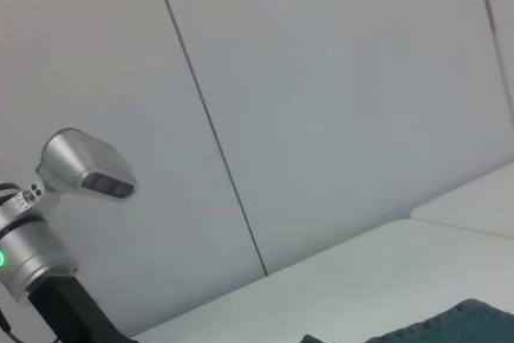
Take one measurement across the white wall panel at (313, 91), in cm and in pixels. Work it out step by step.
Actual size: about 36.6 cm
Edges: (216, 127), (489, 29)
Size in pixels = sqrt((489 - 216)^2 + (127 - 29)^2) = 290 px
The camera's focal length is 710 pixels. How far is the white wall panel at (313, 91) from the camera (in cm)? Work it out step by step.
Distance = focal length * actual size / size in pixels = 710 * 36.6 / 290 = 89.6 cm
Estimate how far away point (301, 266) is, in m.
0.883
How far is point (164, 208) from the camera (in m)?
0.846
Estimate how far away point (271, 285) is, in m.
0.857
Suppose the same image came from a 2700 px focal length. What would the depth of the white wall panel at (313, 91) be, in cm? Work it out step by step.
Distance = focal length * actual size / size in pixels = 2700 * 36.6 / 290 = 340.8 cm
